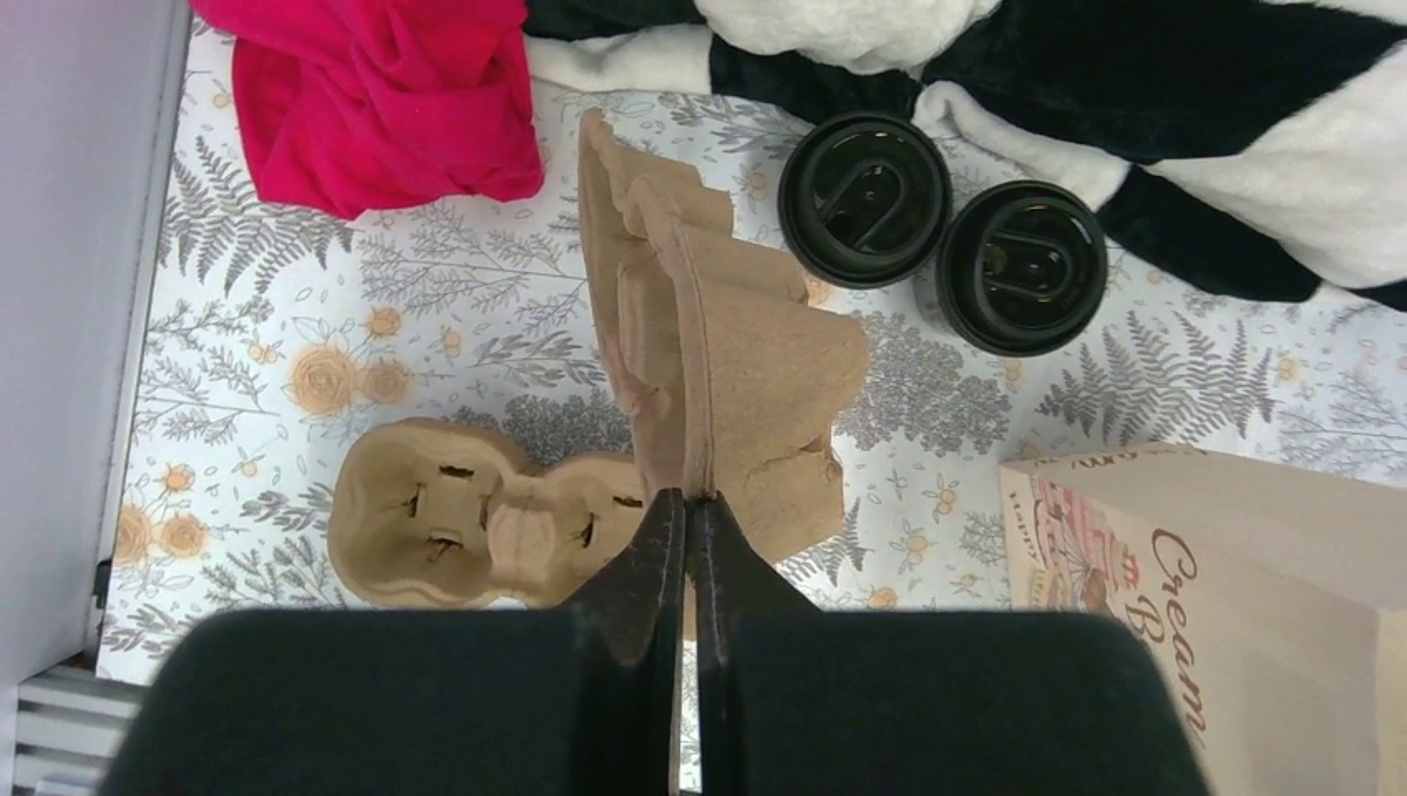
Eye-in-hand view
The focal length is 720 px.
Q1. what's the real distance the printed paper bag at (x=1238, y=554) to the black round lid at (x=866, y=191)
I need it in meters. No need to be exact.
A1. 0.22 m.

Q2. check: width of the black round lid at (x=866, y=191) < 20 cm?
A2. Yes.

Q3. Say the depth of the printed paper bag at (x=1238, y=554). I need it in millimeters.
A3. 239 mm.

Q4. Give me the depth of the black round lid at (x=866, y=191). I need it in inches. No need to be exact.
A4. 14 in.

